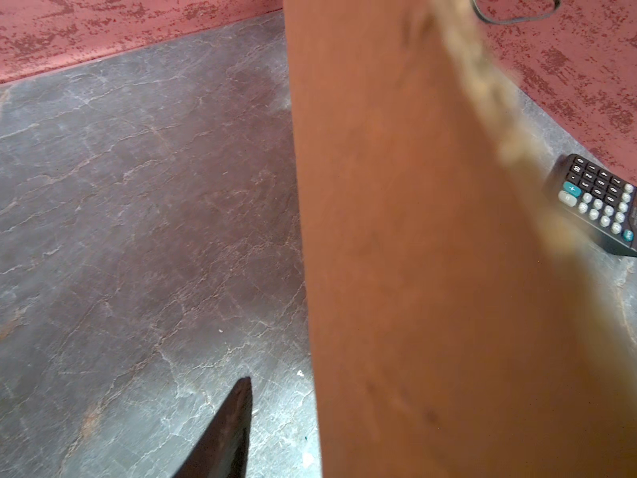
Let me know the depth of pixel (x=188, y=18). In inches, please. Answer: 14.9 in.
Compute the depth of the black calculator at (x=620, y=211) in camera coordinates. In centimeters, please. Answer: 38.7 cm.
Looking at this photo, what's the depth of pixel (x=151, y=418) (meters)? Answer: 0.206 m.
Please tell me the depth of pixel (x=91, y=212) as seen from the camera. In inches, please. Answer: 10.0 in.
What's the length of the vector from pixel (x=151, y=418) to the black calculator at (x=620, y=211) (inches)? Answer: 23.4 in.
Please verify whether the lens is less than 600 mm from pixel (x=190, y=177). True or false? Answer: True.
